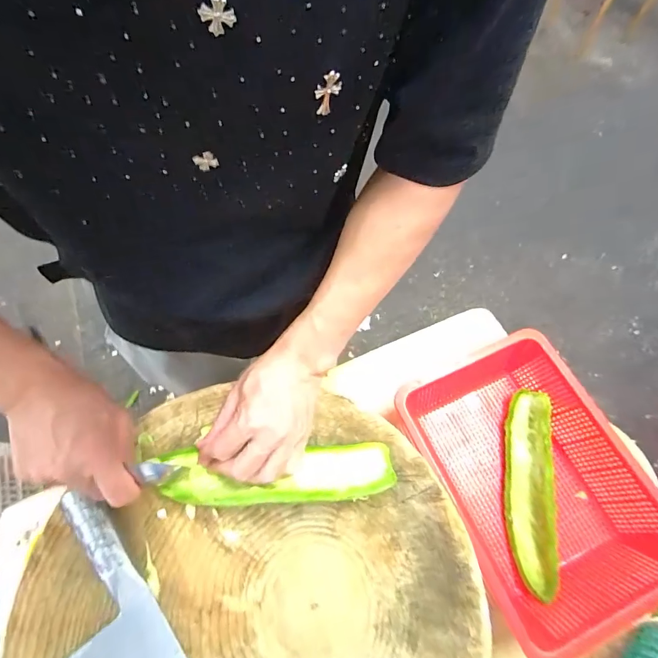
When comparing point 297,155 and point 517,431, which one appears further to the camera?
point 517,431

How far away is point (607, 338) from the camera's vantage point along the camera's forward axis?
4.518 ft

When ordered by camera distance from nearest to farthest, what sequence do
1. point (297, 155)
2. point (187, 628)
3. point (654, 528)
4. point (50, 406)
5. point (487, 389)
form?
point (297, 155), point (50, 406), point (187, 628), point (654, 528), point (487, 389)

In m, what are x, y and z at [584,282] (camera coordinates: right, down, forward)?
(1.066, -0.197, 1.544)

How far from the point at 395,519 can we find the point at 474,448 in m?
0.215

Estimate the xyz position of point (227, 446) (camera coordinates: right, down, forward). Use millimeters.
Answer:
(-92, 105, 333)

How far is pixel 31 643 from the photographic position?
0.330 m

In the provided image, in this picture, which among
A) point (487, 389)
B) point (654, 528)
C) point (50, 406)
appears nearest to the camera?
point (50, 406)

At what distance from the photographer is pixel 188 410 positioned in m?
0.398

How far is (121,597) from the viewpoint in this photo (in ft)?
1.078

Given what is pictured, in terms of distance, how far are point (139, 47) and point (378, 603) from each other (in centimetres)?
43.6

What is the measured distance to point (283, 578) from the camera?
1.150 ft

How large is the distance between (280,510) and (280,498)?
0.044 m

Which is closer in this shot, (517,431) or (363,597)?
(363,597)

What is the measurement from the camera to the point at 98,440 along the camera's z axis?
0.308m

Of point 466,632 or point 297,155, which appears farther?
point 466,632

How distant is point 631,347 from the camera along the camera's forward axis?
131.9 cm

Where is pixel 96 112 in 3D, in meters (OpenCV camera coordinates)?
(-0.126, -0.117, 0.192)

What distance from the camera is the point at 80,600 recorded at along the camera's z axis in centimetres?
34.4

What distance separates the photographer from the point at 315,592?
34.5 centimetres

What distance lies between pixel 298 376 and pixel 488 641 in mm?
274

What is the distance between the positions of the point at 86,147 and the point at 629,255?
1.814 meters

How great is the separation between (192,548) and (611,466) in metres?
0.492
